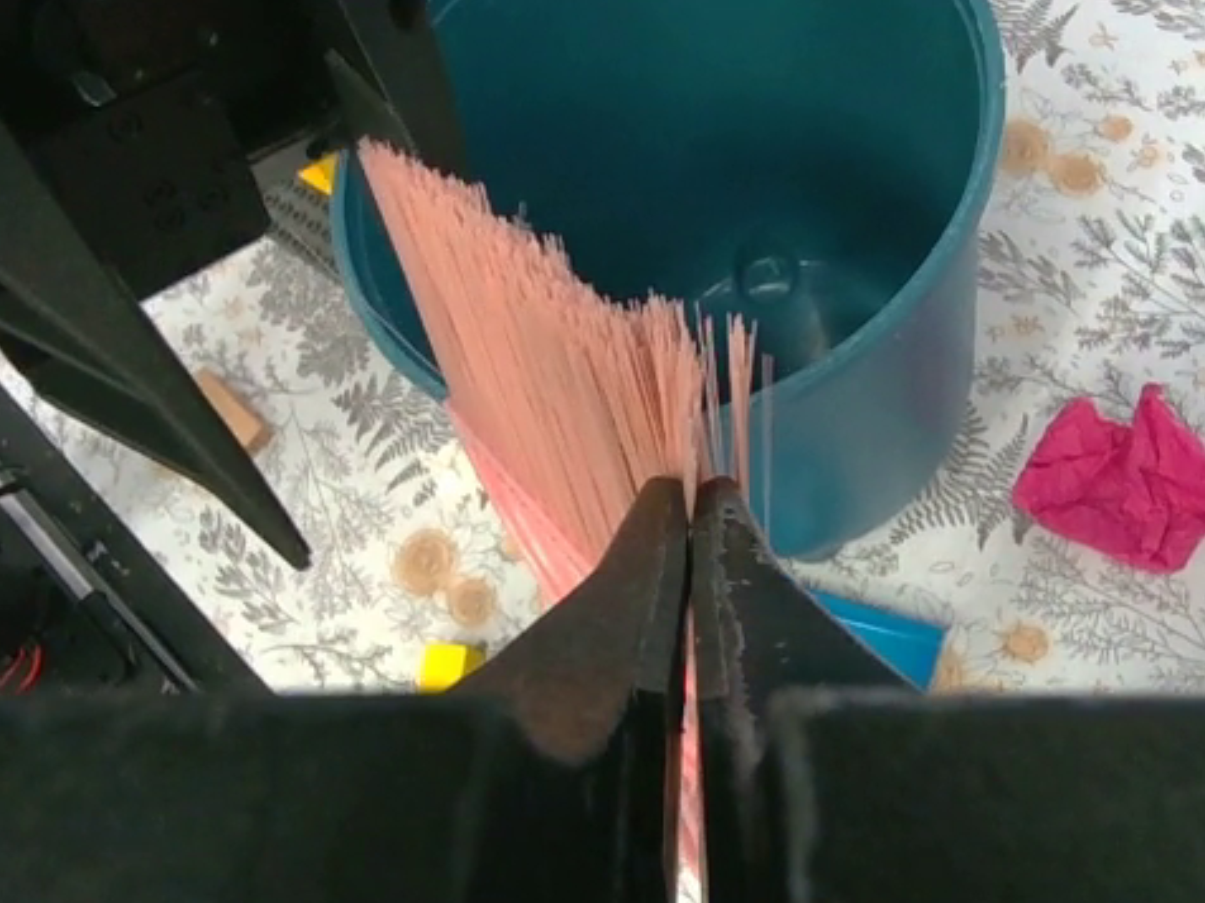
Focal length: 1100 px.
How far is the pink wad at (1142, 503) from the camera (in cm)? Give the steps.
Actual size ≈ 8.9 cm
Edges: (1057, 415), (1191, 553)
Apparent size = √((1191 - 1057)² + (553 - 415)²) = 192 px
Depth = focal length · actual size / apparent size = 1100 · 8.9 / 192 = 51.0 cm
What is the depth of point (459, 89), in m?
0.462
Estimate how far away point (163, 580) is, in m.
0.692
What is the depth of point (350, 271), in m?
0.389
